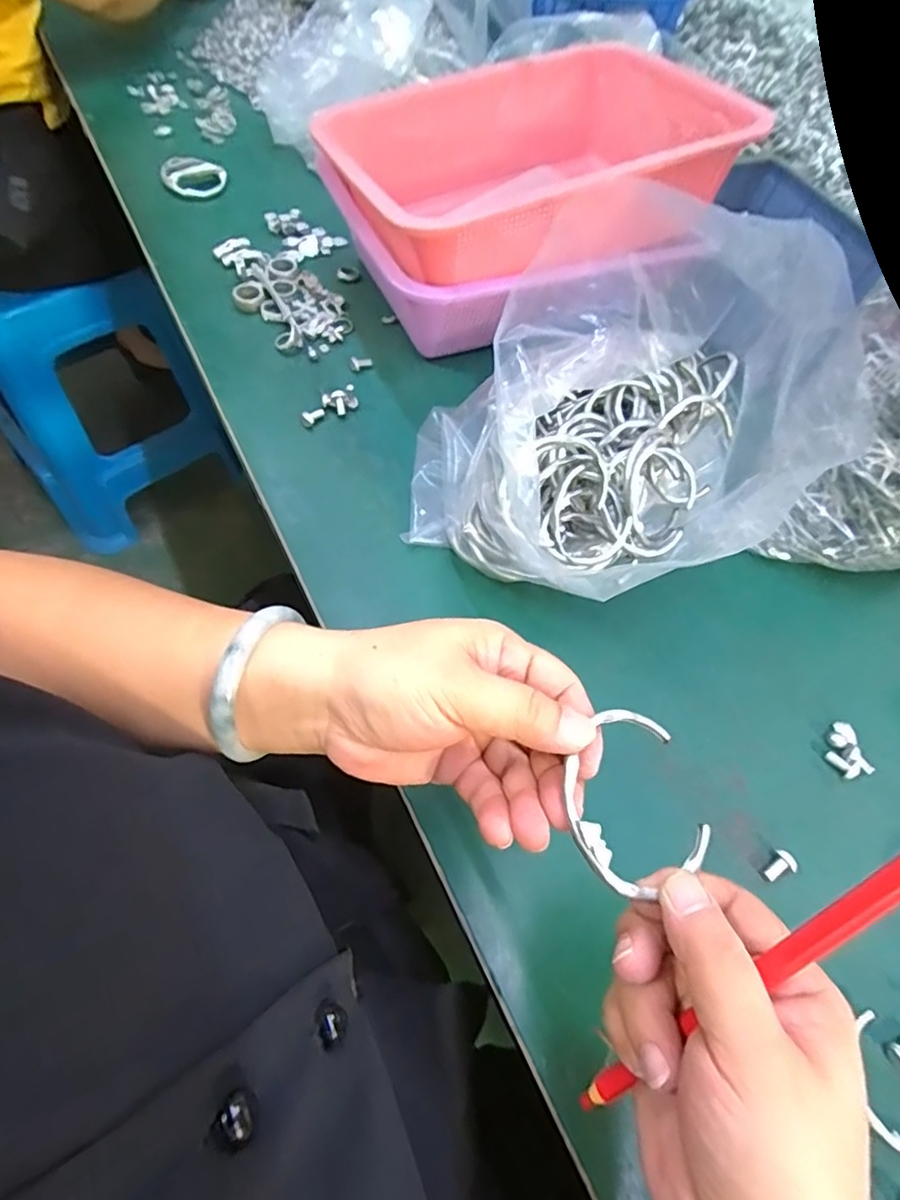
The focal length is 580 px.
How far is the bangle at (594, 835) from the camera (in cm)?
21.9
